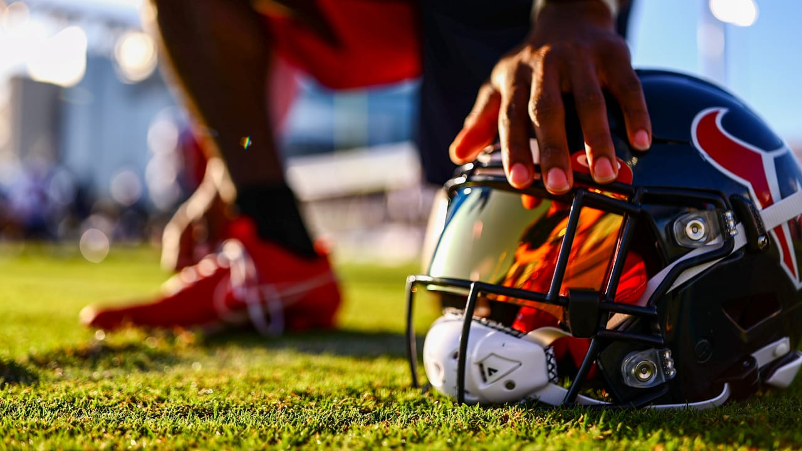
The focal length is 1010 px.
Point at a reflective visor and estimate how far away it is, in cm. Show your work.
Location: (522, 240)
Endpoints: (442, 234), (615, 247)
Span in the image = √((615 − 442)² + (247 − 234)²) = 173 px
Physical span ≈ 12.5 cm
Distance = focal length × physical span / span in the image = 1010 × 12.5 / 173 = 73.0 cm
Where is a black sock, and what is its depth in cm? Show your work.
Location: (277, 217)
Endpoints: (246, 187), (315, 255)
Span in the image = √((315 − 246)² + (255 − 187)²) = 97 px
Physical span ≈ 11.0 cm
Distance = focal length × physical span / span in the image = 1010 × 11.0 / 97 = 114.5 cm
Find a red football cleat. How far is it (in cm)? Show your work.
Location: (237, 292)
Endpoints: (80, 314), (335, 277)
Span in the image = √((335 − 80)² + (314 − 277)²) = 258 px
Physical span ≈ 28.7 cm
Distance = focal length × physical span / span in the image = 1010 × 28.7 / 258 = 112.4 cm
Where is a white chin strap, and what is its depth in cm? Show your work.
Location: (495, 363)
Endpoints: (423, 347), (604, 402)
Span in the image = √((604 − 423)² + (402 − 347)²) = 189 px
Physical span ≈ 13.2 cm
Distance = focal length × physical span / span in the image = 1010 × 13.2 / 189 = 70.5 cm
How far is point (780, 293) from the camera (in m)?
0.73
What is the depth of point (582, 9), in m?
0.77
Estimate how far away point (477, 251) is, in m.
0.74
